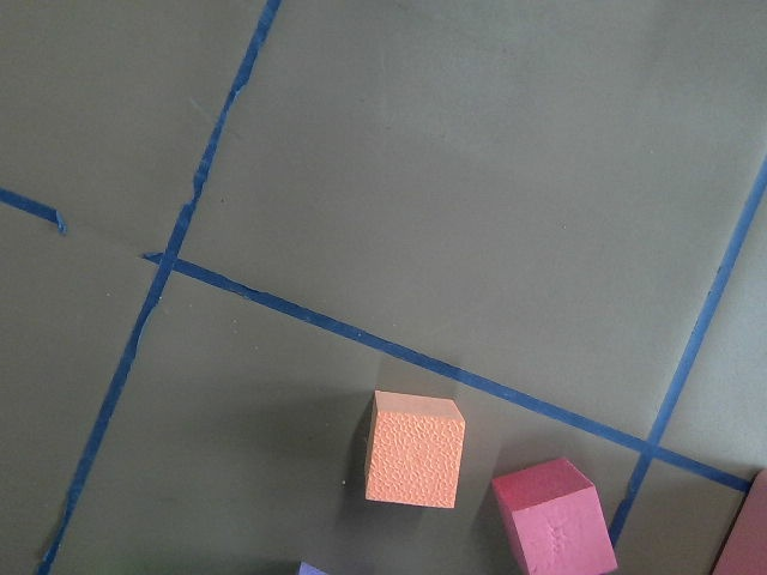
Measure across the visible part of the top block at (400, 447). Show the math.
Real size ≈ 6.2 cm
Edges: (368, 444), (461, 455)
Size in pixels = √((461 − 368)² + (455 − 444)²) = 94 px
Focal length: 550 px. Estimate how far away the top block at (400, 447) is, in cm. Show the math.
Depth = focal length × real size / size in pixels = 550 × 6.2 / 94 = 36.3 cm
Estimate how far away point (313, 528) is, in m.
0.42
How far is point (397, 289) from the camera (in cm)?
42.1
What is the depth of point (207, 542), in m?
0.42
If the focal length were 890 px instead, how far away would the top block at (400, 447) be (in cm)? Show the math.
Depth = focal length × real size / size in pixels = 890 × 6.2 / 94 = 58.7 cm
